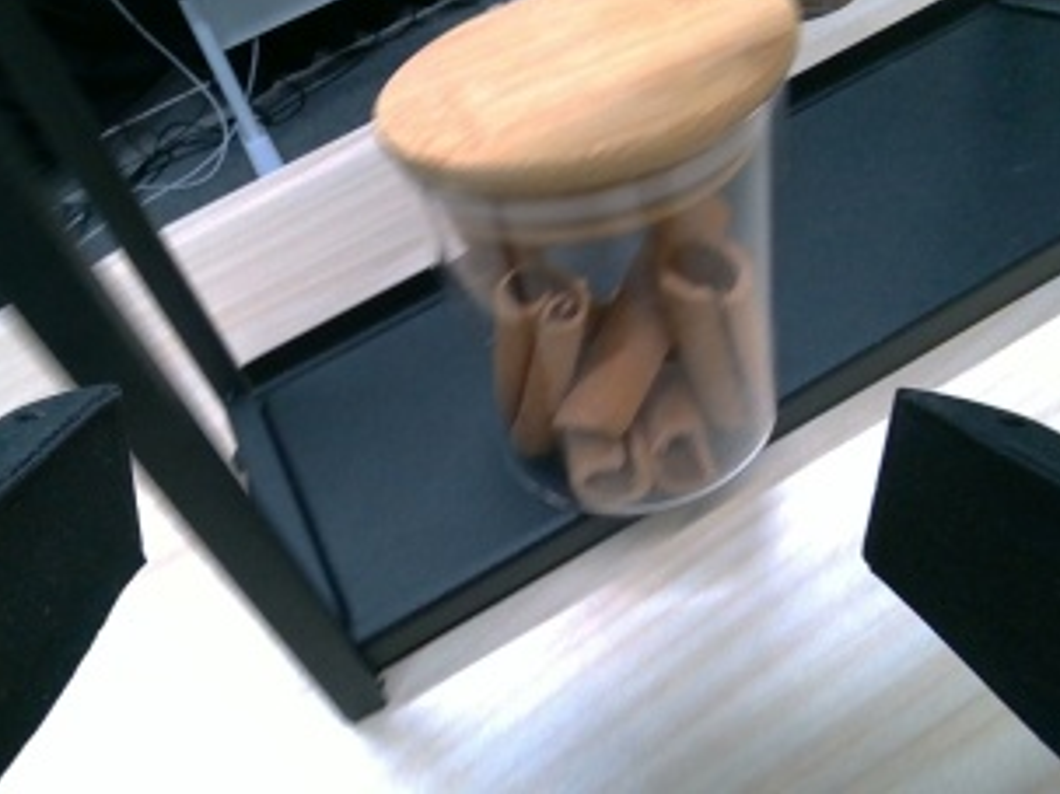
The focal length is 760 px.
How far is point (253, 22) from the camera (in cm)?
171.9
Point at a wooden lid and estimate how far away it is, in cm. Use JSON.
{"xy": [585, 85], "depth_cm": 11.6}
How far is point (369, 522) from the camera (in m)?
0.186
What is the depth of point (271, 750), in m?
0.170
